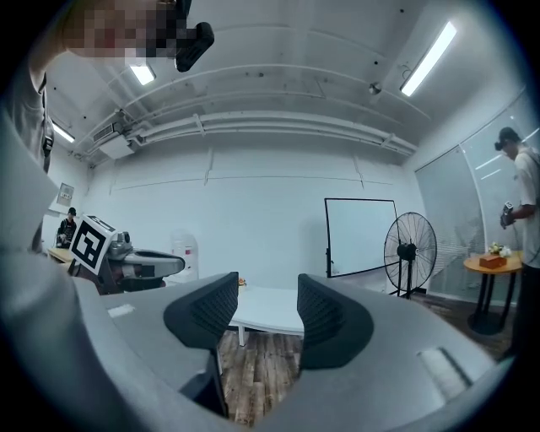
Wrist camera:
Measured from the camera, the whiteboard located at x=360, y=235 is 1.30 m away.
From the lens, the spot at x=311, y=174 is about 1.80 m away.
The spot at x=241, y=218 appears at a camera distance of 1.65 m.
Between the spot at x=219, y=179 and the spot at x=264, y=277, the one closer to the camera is the spot at x=264, y=277.
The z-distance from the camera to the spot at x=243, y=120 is 1.46 m.
